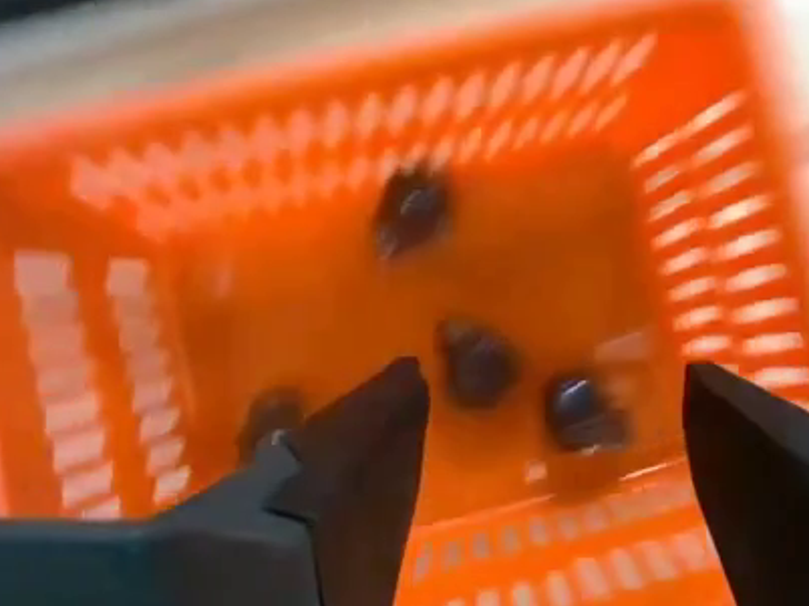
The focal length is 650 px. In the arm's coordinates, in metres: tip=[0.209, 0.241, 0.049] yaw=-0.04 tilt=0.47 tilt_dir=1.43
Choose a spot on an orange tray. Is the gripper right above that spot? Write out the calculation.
Orange tray: pixel (164, 278)
Going straight down, the gripper lands at: (530, 383)
Gap right in the picture ~ -0.088 m
Gap up in the picture ~ 0.024 m
Picture right, in the arm's axes = (cos(yaw), sin(yaw)) = (cos(-0.04), sin(-0.04)) = (0.999, -0.040)
Picture up, in the arm's axes = (-sin(yaw), cos(yaw)) = (0.040, 0.999)
Move = gap right * picture right + gap up * picture up = -0.088 * (0.999, -0.040) + 0.024 * (0.040, 0.999) = (-0.087, 0.027) m
Goal = tip + move = (0.209, 0.241) + (-0.087, 0.027) = (0.122, 0.268) m
Length of the move = sqrt((-0.087)**2 + 0.027**2) = 0.091 m
Lined up (within 0.02 m)? 0.091 >= 0.02, so no
